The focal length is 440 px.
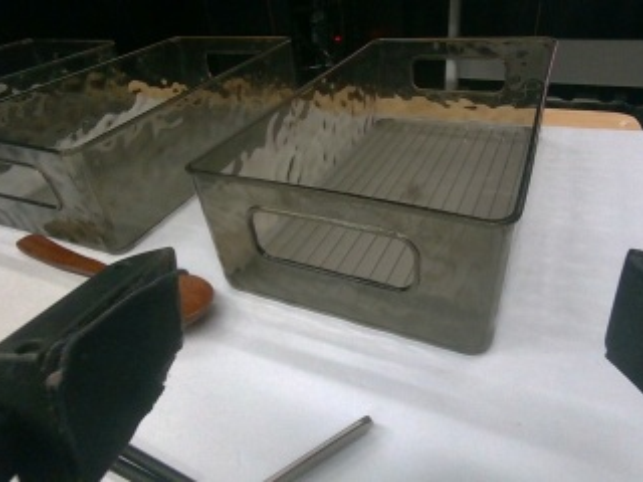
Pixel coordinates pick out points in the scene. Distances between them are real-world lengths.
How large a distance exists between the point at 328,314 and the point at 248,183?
8.0cm

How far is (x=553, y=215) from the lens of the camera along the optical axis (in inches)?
10.80

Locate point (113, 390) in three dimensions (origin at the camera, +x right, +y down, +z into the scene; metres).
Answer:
(-0.032, 0.023, 0.069)

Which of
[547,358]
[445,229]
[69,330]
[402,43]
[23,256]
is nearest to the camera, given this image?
[69,330]

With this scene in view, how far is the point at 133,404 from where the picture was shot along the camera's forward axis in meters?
0.074

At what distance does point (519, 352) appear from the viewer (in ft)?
0.639

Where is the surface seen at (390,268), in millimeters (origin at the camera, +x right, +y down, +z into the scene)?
(40, 15, 247)

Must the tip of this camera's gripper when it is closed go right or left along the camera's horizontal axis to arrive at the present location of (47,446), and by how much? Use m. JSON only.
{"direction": "left", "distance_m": 0.052}

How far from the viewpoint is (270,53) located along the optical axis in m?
0.399

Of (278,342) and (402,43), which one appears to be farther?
(402,43)

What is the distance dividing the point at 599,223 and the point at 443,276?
0.499 ft

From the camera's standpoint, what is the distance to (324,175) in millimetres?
343

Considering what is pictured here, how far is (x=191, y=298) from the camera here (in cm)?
22.6

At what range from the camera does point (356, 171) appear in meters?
0.346

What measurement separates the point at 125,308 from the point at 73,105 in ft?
1.321

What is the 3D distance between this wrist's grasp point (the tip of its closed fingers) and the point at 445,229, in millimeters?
60

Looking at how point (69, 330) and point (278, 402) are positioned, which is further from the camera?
point (278, 402)

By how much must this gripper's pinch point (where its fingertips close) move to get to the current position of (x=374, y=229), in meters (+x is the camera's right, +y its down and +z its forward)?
(0.006, -0.011, 0.066)

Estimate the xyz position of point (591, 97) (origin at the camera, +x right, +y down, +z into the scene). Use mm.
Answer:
(1103, -586, 1702)

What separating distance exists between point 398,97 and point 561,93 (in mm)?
1695

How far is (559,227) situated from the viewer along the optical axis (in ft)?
0.865

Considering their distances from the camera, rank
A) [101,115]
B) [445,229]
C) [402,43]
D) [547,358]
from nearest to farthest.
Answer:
1. [445,229]
2. [547,358]
3. [402,43]
4. [101,115]

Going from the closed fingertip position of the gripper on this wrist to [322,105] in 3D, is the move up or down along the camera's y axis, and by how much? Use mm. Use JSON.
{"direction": "up", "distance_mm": 107}

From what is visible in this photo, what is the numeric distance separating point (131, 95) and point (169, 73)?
56mm

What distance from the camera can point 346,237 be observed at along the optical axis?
0.900ft

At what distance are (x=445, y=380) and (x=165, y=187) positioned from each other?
0.750 ft

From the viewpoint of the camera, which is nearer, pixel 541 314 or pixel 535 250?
pixel 541 314
